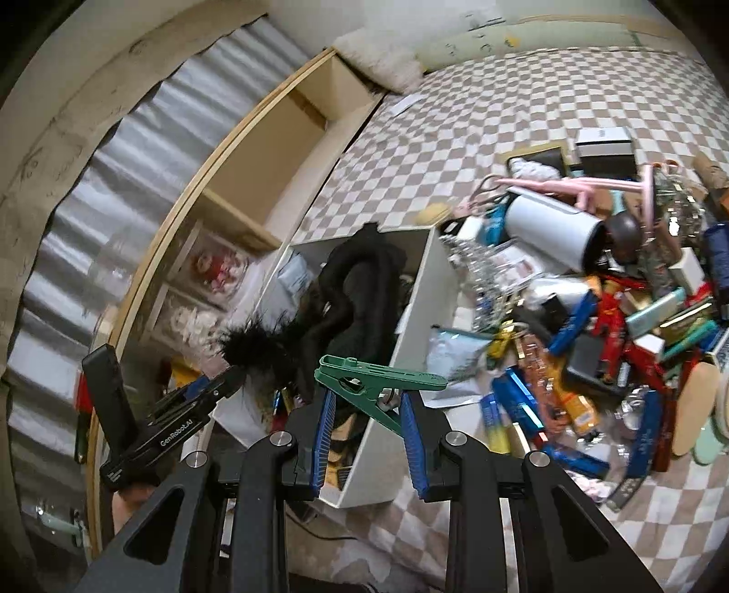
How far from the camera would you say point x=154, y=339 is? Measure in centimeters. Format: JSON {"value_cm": 50.5}
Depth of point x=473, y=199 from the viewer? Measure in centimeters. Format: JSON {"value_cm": 39.3}
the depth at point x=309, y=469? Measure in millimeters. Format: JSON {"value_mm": 70}
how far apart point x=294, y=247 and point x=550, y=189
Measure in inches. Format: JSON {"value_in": 15.2}
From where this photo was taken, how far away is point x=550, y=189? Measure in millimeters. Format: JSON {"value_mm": 260}
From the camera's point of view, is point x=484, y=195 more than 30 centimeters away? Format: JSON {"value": true}
